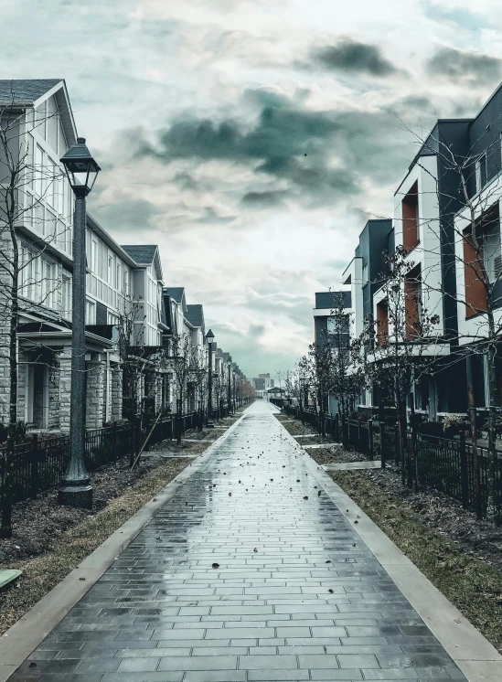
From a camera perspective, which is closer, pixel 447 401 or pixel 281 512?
pixel 281 512

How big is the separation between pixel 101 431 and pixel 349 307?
48.0 meters

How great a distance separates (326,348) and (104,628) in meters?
28.6

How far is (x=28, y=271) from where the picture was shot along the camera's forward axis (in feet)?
74.8

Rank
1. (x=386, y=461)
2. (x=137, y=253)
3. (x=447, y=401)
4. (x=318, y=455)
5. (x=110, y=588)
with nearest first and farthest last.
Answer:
(x=110, y=588)
(x=386, y=461)
(x=318, y=455)
(x=447, y=401)
(x=137, y=253)

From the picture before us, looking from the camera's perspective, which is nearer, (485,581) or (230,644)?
(230,644)

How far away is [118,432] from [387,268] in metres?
11.6

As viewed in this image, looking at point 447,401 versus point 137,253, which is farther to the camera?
point 137,253

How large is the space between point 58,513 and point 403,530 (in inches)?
214

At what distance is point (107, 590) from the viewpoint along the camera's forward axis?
622 centimetres

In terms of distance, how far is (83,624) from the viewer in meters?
5.25

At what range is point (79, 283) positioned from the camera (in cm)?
1114

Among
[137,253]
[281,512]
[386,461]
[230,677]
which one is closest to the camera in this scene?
[230,677]

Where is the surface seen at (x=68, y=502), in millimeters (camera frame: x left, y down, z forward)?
(3154, 2783, 10641)

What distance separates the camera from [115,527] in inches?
361

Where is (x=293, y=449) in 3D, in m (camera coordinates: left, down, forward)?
(-1.57, 4.05, 23.08)

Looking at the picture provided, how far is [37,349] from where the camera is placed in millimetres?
23781

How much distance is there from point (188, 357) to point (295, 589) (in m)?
45.6

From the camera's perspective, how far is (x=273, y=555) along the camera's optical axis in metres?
7.68

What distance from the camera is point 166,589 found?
6273 millimetres

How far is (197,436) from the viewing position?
99.5ft

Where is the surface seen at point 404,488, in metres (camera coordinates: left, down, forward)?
(-3.15, 3.03, 12.64)

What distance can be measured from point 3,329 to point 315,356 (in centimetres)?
1834
